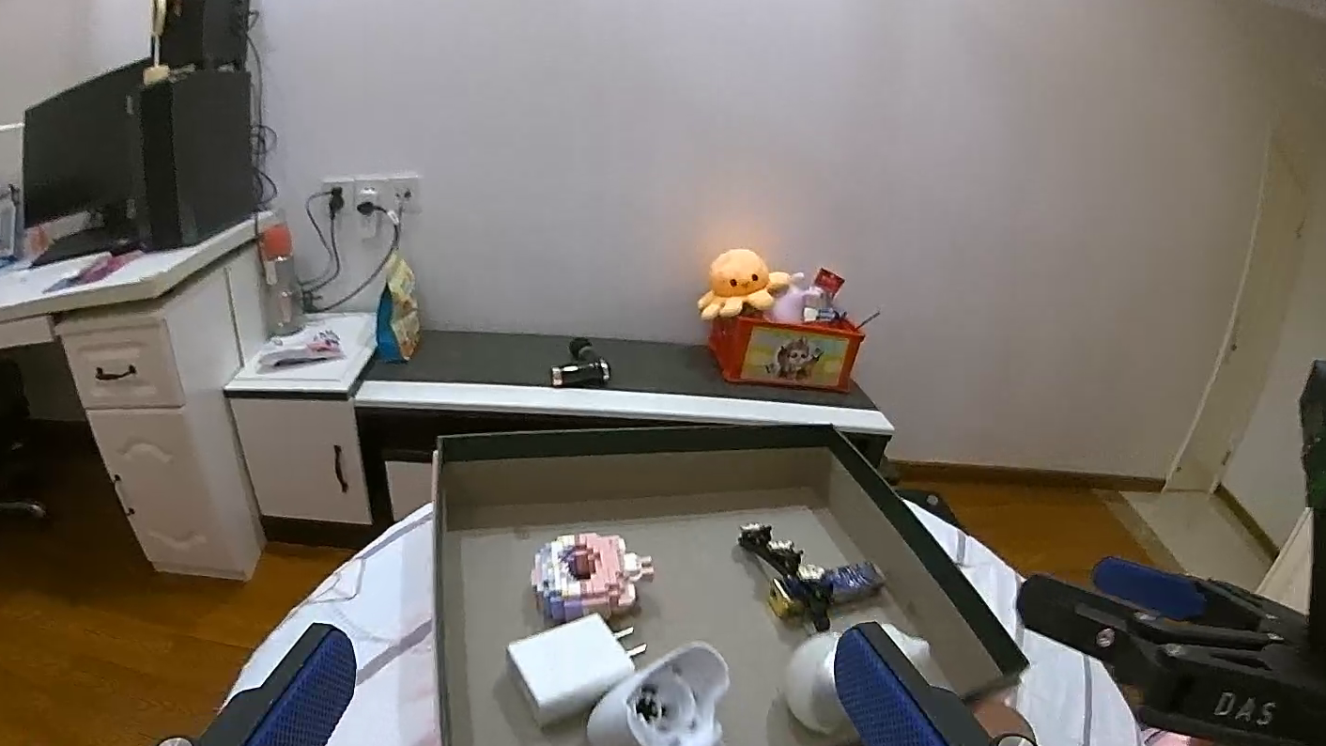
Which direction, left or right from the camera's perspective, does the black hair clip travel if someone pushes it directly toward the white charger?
left
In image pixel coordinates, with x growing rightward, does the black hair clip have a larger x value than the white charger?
yes
